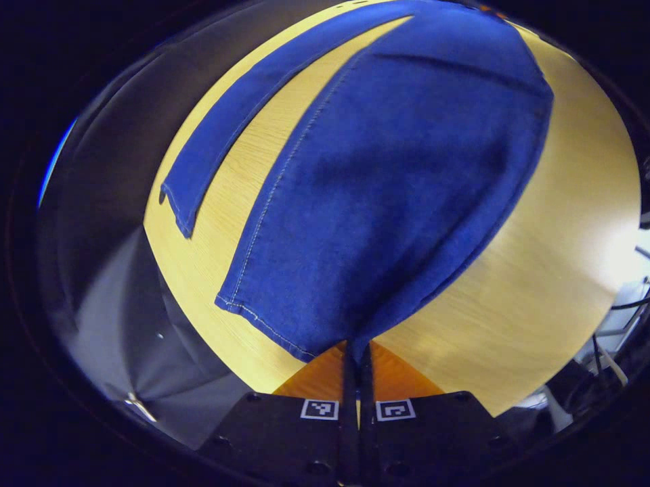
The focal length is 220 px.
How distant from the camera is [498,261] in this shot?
89 mm

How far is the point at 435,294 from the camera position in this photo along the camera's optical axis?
0.106 m

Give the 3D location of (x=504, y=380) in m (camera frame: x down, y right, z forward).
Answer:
(0.106, 0.114, 0.078)

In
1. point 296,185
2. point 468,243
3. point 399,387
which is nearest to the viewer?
point 399,387

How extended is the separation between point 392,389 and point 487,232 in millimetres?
99

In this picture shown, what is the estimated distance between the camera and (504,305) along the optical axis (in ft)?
0.281

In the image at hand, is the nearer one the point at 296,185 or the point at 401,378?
the point at 401,378

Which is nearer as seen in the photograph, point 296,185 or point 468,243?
point 468,243

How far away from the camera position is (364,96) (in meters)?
0.123

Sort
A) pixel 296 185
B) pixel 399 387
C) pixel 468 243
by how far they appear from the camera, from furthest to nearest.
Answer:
1. pixel 296 185
2. pixel 468 243
3. pixel 399 387

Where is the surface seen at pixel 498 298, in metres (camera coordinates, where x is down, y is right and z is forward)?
(0.035, 0.095, 0.088)

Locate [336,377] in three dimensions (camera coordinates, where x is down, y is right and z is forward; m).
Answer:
(0.070, 0.003, 0.082)

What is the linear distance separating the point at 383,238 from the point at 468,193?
0.185 feet

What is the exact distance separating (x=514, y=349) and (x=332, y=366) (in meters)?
0.112

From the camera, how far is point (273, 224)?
160 millimetres

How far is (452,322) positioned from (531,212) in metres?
0.087

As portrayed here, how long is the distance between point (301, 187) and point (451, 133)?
107mm

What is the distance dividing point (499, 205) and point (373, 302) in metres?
0.096

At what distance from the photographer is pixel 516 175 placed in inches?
3.09

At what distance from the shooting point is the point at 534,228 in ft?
0.252

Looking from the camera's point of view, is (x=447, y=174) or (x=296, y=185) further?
(x=296, y=185)

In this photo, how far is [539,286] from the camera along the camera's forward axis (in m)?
0.074

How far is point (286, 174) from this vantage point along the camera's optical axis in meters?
0.154
